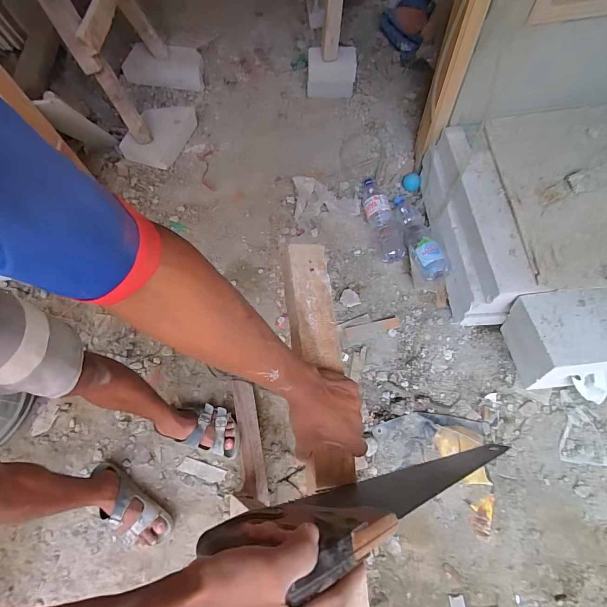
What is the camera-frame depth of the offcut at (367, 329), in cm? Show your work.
Edges: (342, 335), (400, 323)
True span parallel to the image plane: about 18.7 cm
Apparent span = sqrt((400 - 342)^2 + (335 - 323)^2) = 59 px
Focal length: about 350 px
Depth = focal length * true span / apparent span = 350 * 18.7 / 59 = 110.9 cm
